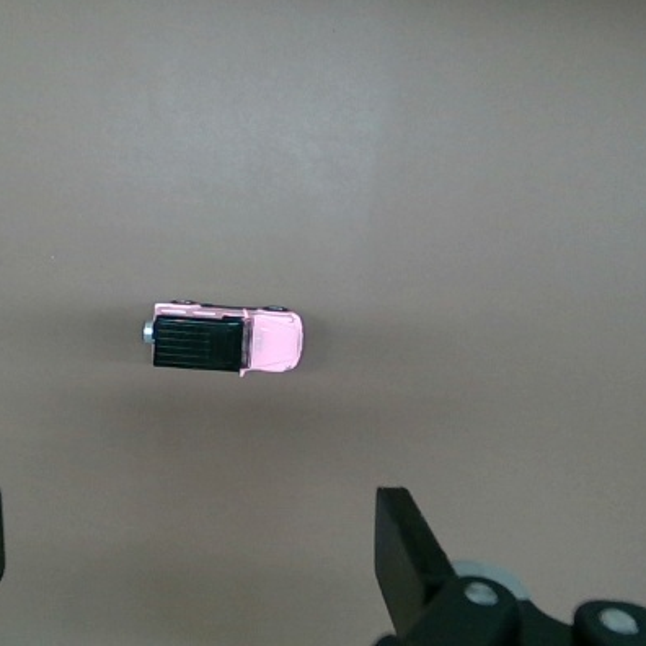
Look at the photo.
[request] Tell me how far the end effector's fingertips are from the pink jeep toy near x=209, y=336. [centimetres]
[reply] 33.9 centimetres
